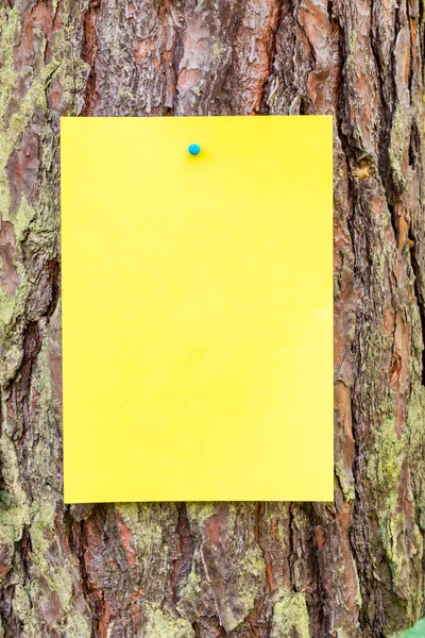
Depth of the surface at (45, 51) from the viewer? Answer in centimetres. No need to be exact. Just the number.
71
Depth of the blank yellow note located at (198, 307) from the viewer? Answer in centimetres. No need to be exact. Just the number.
70
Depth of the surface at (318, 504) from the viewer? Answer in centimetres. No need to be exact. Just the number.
72
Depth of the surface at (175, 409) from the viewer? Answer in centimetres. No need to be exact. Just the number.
71
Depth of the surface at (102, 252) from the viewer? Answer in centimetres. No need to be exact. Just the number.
70
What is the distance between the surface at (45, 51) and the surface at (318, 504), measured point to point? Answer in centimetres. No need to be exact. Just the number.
41
